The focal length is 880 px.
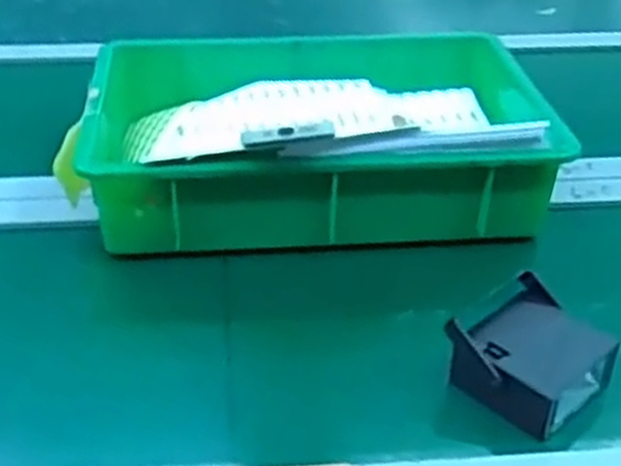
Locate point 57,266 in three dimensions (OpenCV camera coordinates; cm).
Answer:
(-23.1, 3.1, 79.8)

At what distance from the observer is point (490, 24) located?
127.3 centimetres

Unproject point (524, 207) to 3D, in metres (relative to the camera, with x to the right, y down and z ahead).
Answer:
(0.183, -0.022, 0.754)

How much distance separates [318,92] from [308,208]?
0.704 feet

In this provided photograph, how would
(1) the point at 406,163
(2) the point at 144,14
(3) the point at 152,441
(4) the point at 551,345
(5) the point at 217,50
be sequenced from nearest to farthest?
1. (4) the point at 551,345
2. (1) the point at 406,163
3. (3) the point at 152,441
4. (5) the point at 217,50
5. (2) the point at 144,14

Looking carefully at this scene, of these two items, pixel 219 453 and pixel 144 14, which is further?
pixel 144 14

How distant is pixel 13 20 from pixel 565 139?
0.791 metres

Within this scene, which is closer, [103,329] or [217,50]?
[103,329]

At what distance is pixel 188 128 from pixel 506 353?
1.244 feet

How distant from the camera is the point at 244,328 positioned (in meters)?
0.764

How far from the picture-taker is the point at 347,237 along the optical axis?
0.748 meters

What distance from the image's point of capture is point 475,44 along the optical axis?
93.8 centimetres

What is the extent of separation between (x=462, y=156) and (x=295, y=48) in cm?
28.7

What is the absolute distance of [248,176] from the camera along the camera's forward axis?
702 mm

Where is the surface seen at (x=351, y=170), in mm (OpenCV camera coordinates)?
(33, -50, 710)

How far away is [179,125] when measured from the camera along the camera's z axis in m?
0.821

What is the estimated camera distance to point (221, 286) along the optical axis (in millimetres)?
760

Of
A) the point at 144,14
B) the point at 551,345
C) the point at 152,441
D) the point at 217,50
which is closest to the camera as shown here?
the point at 551,345

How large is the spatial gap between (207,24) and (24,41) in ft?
0.806

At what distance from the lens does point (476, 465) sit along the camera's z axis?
57.4 cm

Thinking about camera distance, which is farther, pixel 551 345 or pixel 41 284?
pixel 41 284

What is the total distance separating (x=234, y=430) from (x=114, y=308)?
156mm

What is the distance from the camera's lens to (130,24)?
1.244m
